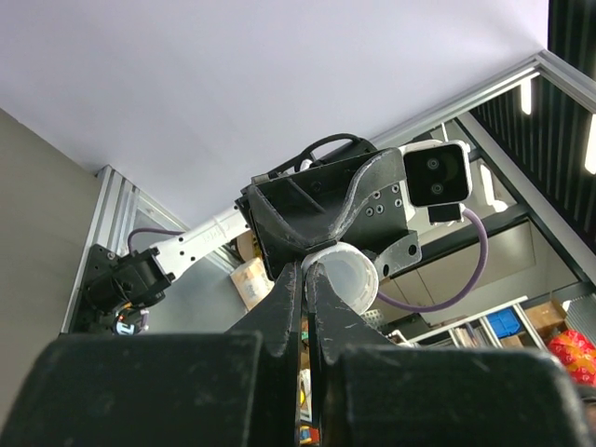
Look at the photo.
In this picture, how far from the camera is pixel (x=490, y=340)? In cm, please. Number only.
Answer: 312.9
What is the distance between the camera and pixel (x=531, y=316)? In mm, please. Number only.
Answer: 3160
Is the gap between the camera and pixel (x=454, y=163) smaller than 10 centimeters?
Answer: No
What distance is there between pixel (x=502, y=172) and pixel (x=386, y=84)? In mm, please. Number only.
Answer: 3593
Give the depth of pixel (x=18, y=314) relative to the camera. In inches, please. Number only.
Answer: 19.4
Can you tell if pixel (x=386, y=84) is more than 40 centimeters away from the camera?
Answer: Yes
